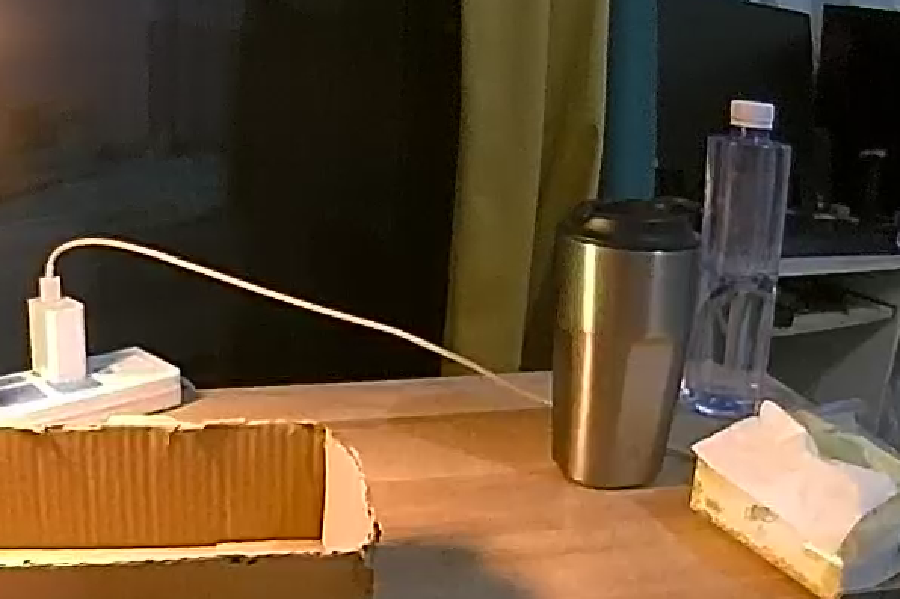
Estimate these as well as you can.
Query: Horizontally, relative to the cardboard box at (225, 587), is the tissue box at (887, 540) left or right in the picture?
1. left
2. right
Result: 2
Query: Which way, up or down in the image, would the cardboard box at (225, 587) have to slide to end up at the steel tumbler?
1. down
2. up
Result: 2
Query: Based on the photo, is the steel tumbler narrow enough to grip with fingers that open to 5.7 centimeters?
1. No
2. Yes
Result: 1
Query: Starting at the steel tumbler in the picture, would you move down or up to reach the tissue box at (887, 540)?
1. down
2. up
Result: 1
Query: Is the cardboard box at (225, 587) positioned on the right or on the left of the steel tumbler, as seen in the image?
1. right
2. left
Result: 2
